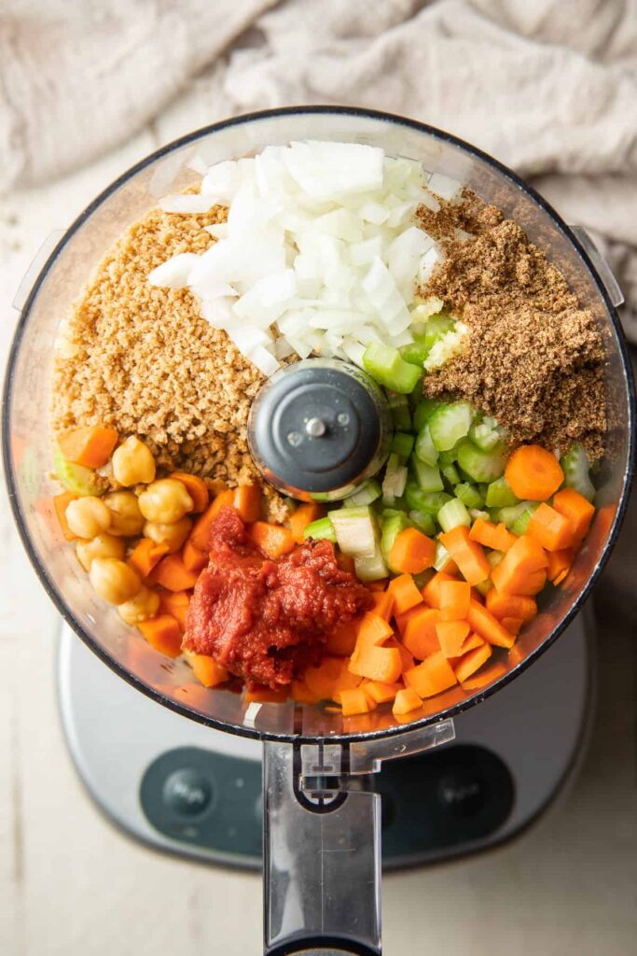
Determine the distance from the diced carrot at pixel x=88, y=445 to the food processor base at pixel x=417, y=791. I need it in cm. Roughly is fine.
Straight-line distance, the diced carrot at pixel x=88, y=445 to the food processor base at pixel x=417, y=791: 18cm.
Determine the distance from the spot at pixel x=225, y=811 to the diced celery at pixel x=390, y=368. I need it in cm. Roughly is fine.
Straight-line distance, the spot at pixel x=225, y=811 to the diced celery at pixel x=390, y=368: 19cm.
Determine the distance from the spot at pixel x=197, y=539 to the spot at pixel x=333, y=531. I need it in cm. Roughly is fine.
Straight-line distance, the spot at pixel x=197, y=539 to the spot at pixel x=333, y=531: 5cm.
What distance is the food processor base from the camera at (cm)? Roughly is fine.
The food processor base is at a depth of 52cm.
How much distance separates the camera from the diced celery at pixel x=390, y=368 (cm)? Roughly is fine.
The camera sees the diced celery at pixel x=390, y=368 at a depth of 46cm.
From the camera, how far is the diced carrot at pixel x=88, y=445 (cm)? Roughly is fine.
Seen from the camera, the diced carrot at pixel x=88, y=445 lies at a depth of 47cm.
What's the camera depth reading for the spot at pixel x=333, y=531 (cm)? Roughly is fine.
The spot at pixel x=333, y=531 has a depth from the camera of 47cm.
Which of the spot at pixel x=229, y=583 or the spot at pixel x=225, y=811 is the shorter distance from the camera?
When the spot at pixel x=229, y=583 and the spot at pixel x=225, y=811 are compared by distance to the camera, the closer is the spot at pixel x=229, y=583.
